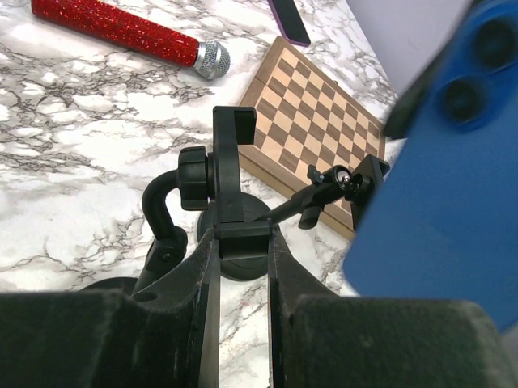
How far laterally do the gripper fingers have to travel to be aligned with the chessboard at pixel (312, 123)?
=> It comes to 9.0 cm right.
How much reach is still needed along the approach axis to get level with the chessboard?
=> 34.7 cm or so.
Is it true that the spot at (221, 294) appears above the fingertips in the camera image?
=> No.
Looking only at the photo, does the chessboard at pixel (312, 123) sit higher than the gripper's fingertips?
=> Yes.
